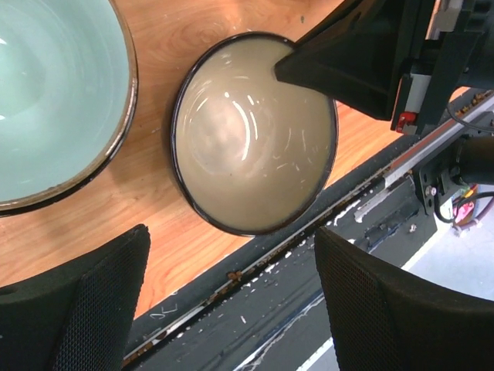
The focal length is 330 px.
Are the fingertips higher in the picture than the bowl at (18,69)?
no
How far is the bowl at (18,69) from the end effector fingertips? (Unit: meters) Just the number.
0.131
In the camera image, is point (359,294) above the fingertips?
no
